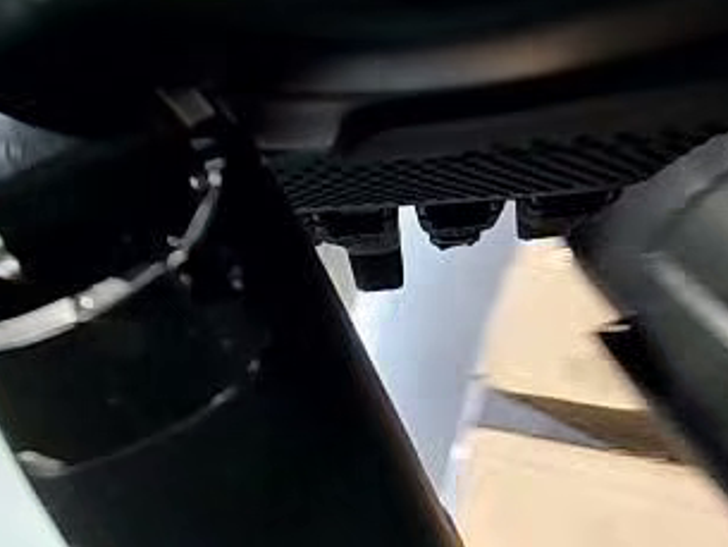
From the viewpoint of this photo, the spot at pixel (290, 175) is 0.07 m away.
Measured from the camera, the spot at pixel (373, 536) is 0.07 m away.
The estimated distance from the spot at pixel (75, 519) to the spot at pixel (244, 357) is 0.02 m.
